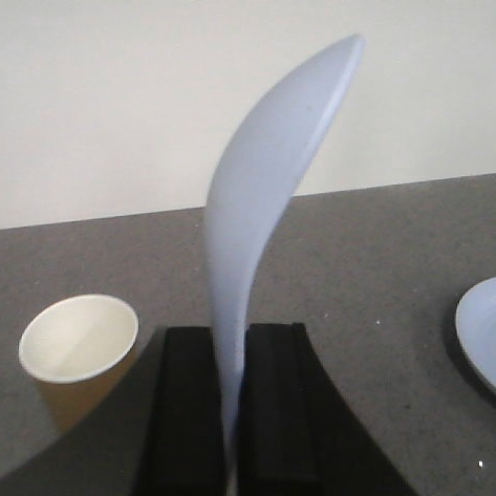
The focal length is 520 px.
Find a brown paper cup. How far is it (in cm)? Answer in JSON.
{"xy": [74, 348], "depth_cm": 44.7}
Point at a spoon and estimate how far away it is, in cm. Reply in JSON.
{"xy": [267, 156], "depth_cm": 10.1}
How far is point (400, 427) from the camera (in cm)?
47.3
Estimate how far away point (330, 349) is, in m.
0.553
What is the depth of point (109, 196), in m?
0.771
